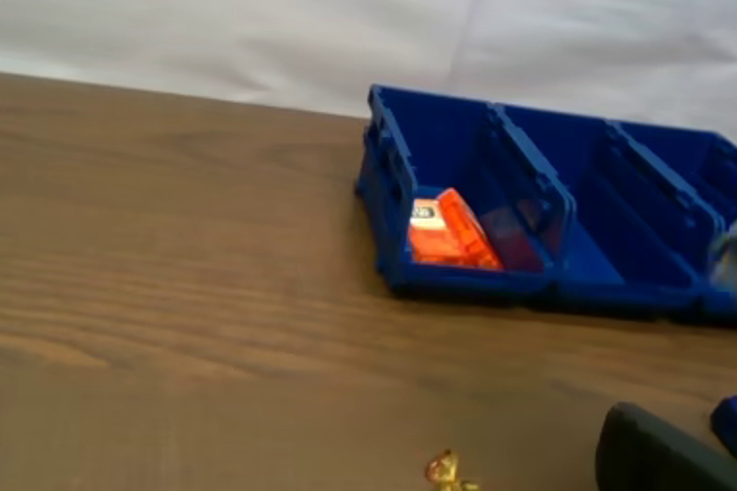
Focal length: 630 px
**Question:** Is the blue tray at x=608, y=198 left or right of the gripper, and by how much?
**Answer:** Close to 0.222 m right.

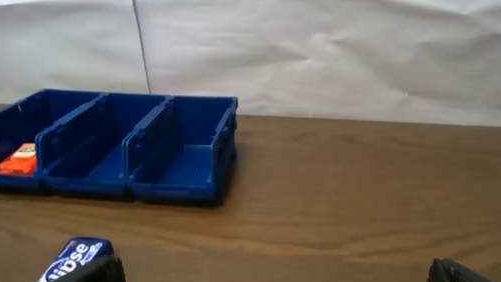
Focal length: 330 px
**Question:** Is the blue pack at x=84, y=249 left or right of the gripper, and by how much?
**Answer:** Close to 0.175 m left.

